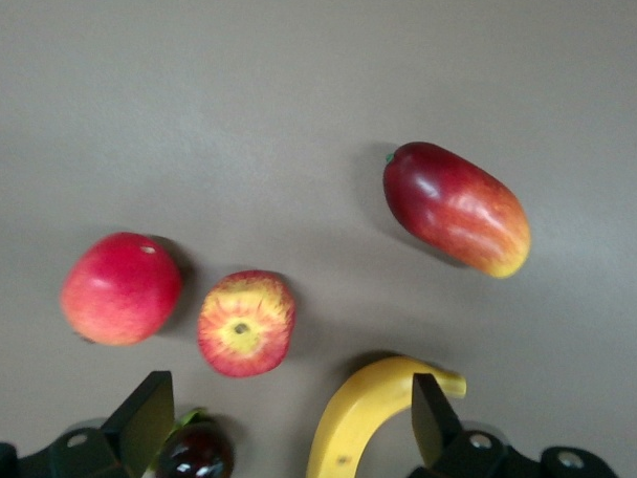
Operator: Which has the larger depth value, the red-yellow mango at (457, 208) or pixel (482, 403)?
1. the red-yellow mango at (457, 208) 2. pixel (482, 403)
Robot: 2
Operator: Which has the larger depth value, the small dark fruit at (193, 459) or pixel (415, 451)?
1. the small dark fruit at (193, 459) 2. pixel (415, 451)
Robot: 2
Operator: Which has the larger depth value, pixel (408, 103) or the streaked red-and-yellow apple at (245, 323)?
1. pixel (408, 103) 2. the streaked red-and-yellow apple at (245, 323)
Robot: 1
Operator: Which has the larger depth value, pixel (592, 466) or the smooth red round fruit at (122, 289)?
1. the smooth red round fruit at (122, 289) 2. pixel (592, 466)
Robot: 1
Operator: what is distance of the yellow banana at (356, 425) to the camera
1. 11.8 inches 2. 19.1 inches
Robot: 1
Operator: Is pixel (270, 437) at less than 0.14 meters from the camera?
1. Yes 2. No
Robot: 2
